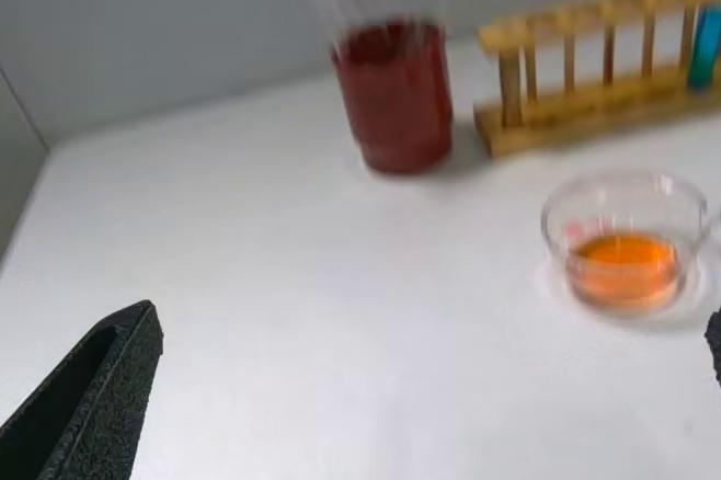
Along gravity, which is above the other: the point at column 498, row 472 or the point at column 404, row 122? The point at column 404, row 122 is higher.
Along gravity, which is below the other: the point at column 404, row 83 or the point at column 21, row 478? The point at column 404, row 83 is lower.
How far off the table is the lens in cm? The camera is at 29.0 cm.
